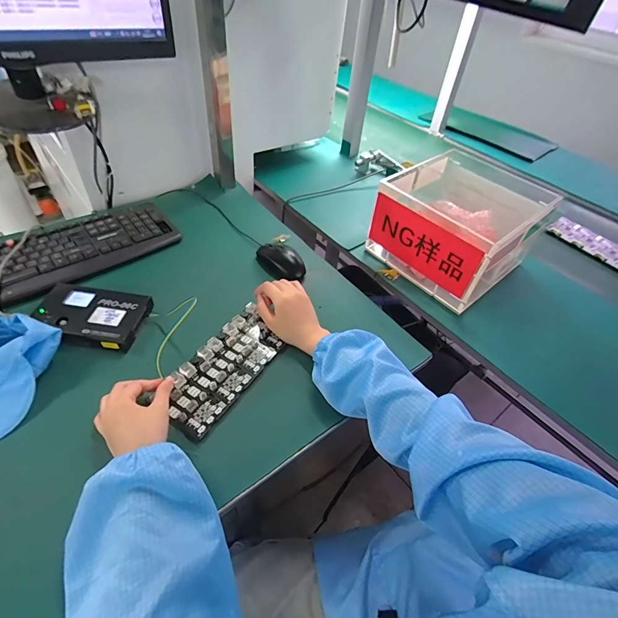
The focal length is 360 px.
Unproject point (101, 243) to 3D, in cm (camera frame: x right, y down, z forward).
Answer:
(-38.5, -12.2, 66.6)

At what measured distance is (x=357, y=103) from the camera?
995 millimetres

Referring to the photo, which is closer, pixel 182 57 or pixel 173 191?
pixel 182 57

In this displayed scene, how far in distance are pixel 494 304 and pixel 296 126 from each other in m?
0.676

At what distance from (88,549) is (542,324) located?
82.1cm

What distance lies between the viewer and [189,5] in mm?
632

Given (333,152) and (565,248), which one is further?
(333,152)

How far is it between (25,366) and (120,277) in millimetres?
222

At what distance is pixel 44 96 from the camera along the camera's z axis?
0.540 meters

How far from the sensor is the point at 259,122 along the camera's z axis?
892 millimetres

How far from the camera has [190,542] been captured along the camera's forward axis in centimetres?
35.7

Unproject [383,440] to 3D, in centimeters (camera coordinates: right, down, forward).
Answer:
(8.8, 15.5, 42.3)

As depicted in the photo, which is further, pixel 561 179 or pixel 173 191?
pixel 561 179

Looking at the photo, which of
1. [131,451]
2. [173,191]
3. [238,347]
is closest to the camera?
[131,451]

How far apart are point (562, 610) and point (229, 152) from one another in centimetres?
86.5

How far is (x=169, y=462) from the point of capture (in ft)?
1.267

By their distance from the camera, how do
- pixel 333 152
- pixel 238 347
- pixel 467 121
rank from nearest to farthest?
pixel 238 347
pixel 333 152
pixel 467 121

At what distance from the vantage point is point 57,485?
0.590 metres

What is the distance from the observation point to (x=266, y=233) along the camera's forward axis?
2.474 feet

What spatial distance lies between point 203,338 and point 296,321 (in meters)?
0.150

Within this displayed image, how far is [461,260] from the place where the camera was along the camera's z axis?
624 mm

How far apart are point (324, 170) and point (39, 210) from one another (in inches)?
56.10

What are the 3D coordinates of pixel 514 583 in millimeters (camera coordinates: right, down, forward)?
(139, 184, 241)
